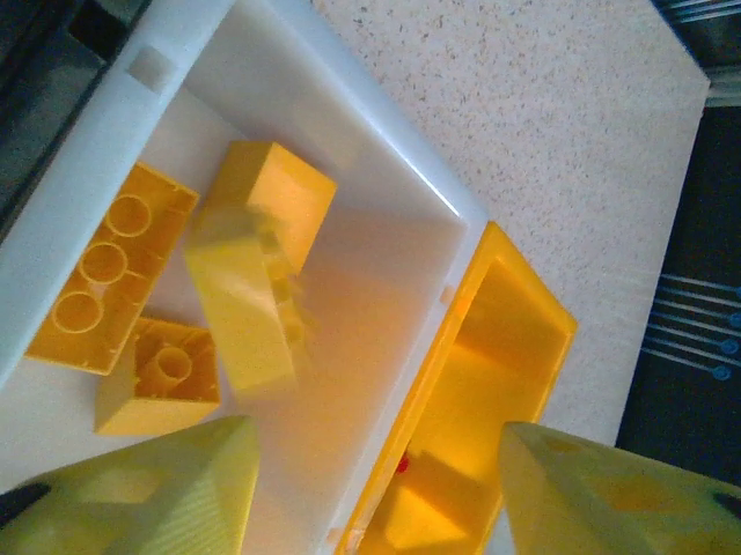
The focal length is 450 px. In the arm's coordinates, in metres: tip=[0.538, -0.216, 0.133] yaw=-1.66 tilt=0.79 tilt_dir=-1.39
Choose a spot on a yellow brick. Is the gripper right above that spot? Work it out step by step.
Yellow brick: pixel (246, 310)
Spot straight below the gripper: (212, 334)
Error right in the image ≈ 0.009 m
Error up in the image ≈ 0.007 m
Image right, in the arm's axes = (cos(yaw), sin(yaw)) = (cos(-1.66), sin(-1.66)) = (-0.089, -0.996)
Image up, in the arm's axes = (-sin(yaw), cos(yaw)) = (0.996, -0.089)
Move = error right * image right + error up * image up = 0.009 * (-0.089, -0.996) + 0.007 * (0.996, -0.089) = (0.006, -0.010) m
Target = tip + move = (0.538, -0.216) + (0.006, -0.010) = (0.544, -0.226) m
Distance to move = sqrt(0.006^2 + (-0.010)^2) = 0.012 m
Lined up (within 0.02 m)? 0.012 < 0.02, so yes
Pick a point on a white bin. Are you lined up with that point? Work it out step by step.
White bin: pixel (382, 139)
Spot straight below the gripper: (212, 334)
Error right in the image ≈ 0.038 m
Error up in the image ≈ 0.061 m
Image right, in the arm's axes = (cos(yaw), sin(yaw)) = (cos(-1.66), sin(-1.66)) = (-0.089, -0.996)
Image up, in the arm's axes = (-sin(yaw), cos(yaw)) = (0.996, -0.089)
Move = error right * image right + error up * image up = 0.038 * (-0.089, -0.996) + 0.061 * (0.996, -0.089) = (0.057, -0.043) m
Target = tip + move = (0.538, -0.216) + (0.057, -0.043) = (0.595, -0.259) m
Distance to move = sqrt(0.057^2 + (-0.043)^2) = 0.071 m
Lined up (within 0.02 m)? 0.071 >= 0.02, so no
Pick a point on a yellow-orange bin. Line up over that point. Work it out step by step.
Yellow-orange bin: pixel (510, 347)
Spot straight below the gripper: (212, 334)
Error right in the image ≈ 0.168 m
Error up in the image ≈ -0.054 m
Image right, in the arm's axes = (cos(yaw), sin(yaw)) = (cos(-1.66), sin(-1.66)) = (-0.089, -0.996)
Image up, in the arm's axes = (-sin(yaw), cos(yaw)) = (0.996, -0.089)
Move = error right * image right + error up * image up = 0.168 * (-0.089, -0.996) + (-0.054) * (0.996, -0.089) = (-0.069, -0.163) m
Target = tip + move = (0.538, -0.216) + (-0.069, -0.163) = (0.469, -0.379) m
Distance to move = sqrt((-0.069)^2 + (-0.163)^2) = 0.177 m
Lined up already (within 0.02 m)? 0.177 >= 0.02, so no
